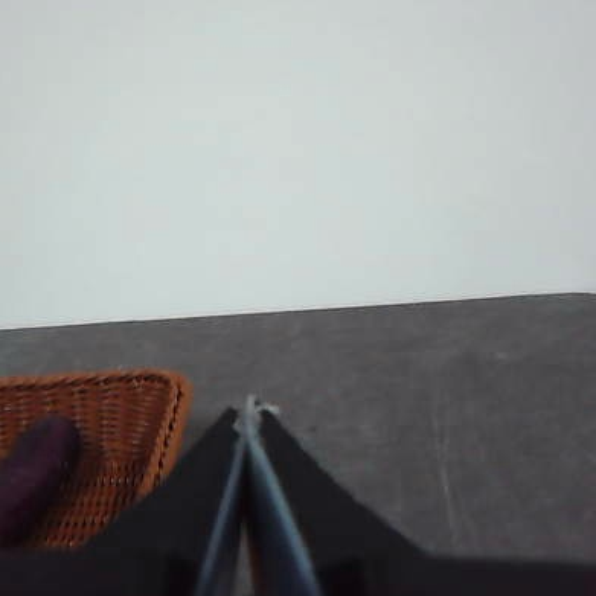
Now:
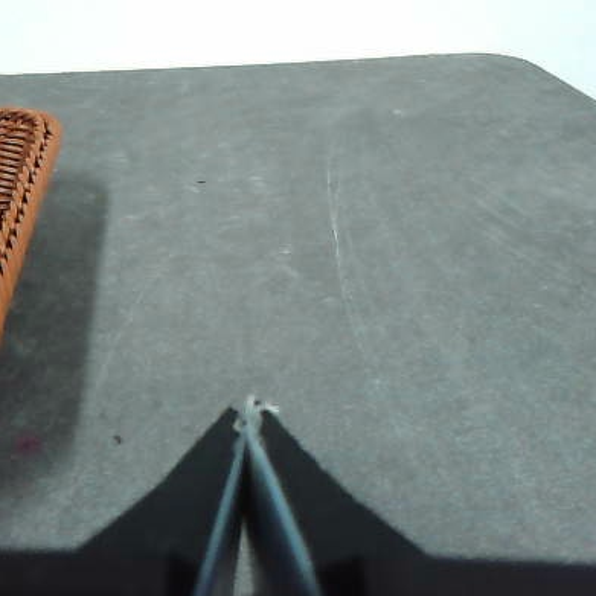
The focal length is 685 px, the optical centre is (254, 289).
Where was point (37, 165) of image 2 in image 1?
[171, 427]
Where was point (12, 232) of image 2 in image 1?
hidden
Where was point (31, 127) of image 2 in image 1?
[166, 387]
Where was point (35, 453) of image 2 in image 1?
out of view
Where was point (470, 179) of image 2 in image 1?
[580, 431]
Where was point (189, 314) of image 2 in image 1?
hidden
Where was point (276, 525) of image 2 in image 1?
on the gripper
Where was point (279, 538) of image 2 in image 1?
on the gripper
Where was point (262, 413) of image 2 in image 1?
on the gripper
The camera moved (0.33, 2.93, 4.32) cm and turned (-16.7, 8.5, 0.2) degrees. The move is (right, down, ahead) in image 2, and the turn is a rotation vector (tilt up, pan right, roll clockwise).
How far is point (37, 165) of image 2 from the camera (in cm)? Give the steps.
Same point in image 1: (171, 427)
Lens distortion: small
Without the rotation = (171, 427) rotated by (16.7, -8.5, -0.2) degrees = (67, 227)
Shift in y = 227 − 165 = 62 px
Pixels from centre = 227 − 289 = -62 px
Depth = (focal length × move down − pixels from centre × move ahead) / shift = (685 × 2.93 − (-62) × 4.32) / 62 = (2007.05 − (-267.84)) / 62 = 2274.89 / 62 = 36.7 cm
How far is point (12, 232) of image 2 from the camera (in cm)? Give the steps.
Same point in image 1: hidden, so can't triangulate
Estimated depth ≈ 30.8 cm
